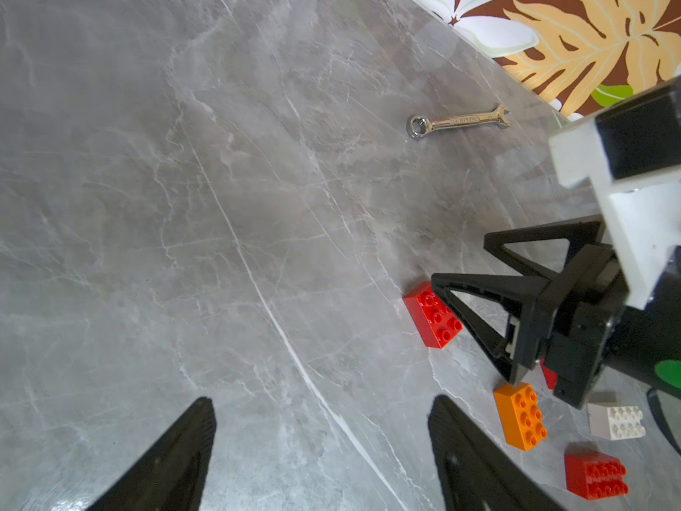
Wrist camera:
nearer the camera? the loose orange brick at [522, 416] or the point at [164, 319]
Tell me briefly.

The point at [164, 319], it seems.

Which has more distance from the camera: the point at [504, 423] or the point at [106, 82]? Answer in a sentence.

The point at [504, 423] sits farther back.

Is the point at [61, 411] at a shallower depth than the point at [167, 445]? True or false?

false

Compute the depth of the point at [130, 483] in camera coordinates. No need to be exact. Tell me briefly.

Close to 59 mm.

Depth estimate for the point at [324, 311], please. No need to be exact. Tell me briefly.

234 mm, roughly.

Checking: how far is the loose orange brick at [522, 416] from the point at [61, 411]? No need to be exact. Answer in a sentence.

It comes to 365 mm.

